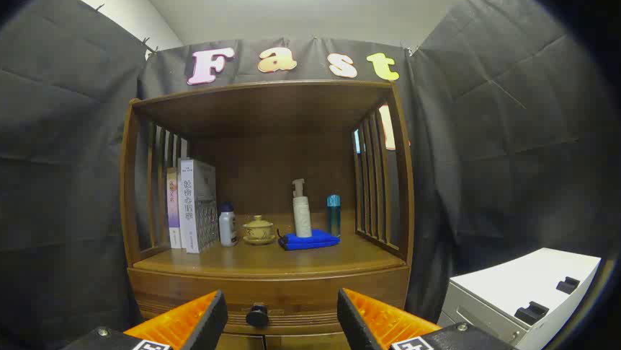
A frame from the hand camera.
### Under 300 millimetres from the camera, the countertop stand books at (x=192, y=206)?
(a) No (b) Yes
(a) No

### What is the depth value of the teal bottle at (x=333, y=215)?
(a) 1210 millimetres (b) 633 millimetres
(b) 633 millimetres

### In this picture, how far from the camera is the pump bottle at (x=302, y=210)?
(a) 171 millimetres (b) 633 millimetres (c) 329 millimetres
(b) 633 millimetres

